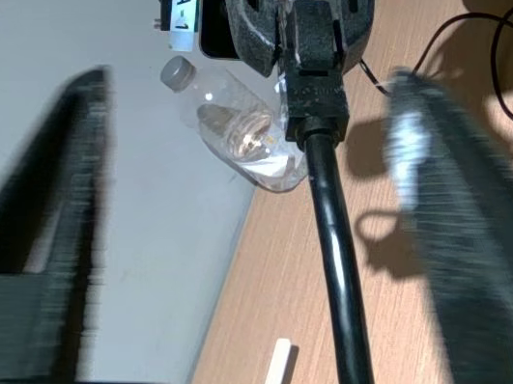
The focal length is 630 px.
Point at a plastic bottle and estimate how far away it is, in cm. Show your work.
Pixel: (240, 127)
Opposite edges: (208, 147), (258, 97)
Size in the image = √((258 − 208)² + (147 − 97)²) = 71 px
Real size ≈ 7.3 cm
Distance = focal length × real size / size in the image = 630 × 7.3 / 71 = 64.8 cm
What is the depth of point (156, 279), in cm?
61.2
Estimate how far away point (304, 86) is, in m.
0.130
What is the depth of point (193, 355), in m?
0.621
